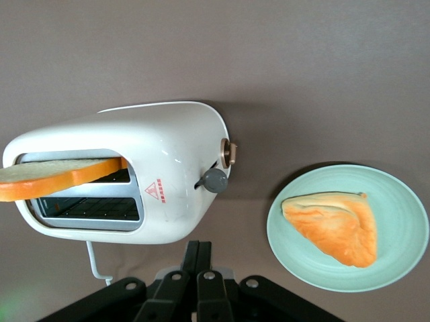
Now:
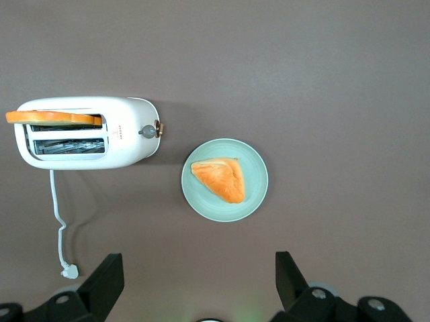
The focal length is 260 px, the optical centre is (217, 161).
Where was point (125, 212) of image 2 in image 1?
hidden
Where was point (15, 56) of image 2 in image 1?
[26, 54]
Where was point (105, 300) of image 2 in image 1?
on the gripper
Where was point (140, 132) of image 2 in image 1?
[197, 184]
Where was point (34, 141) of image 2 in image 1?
[39, 198]
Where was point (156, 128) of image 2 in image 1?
[225, 153]
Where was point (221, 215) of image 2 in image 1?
[332, 279]
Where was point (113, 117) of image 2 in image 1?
[145, 163]
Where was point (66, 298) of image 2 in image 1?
on the gripper
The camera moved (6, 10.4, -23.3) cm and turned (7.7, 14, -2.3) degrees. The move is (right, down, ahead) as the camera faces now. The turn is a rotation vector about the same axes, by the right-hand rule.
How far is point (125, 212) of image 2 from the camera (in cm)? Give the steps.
Same point in image 1: hidden, so can't triangulate
Depth ≈ 64.2 cm
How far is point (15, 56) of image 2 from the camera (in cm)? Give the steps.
Same point in image 1: (26, 54)
Lens distortion: small
Without the rotation = (26, 54) rotated by (-7.7, -14, 2.3) degrees = (-75, 62)
Shift in x = -75 - 15 = -90 px
Pixels from centre = -75 - 217 = -292 px
Depth = (focal length * move right - pixels from centre * move ahead) / shift = (260 * 6 - (-292) * (-23.3)) / (-90) = (1560 - 6803.6) / (-90) = -5243.6 / (-90) = 58.3 cm
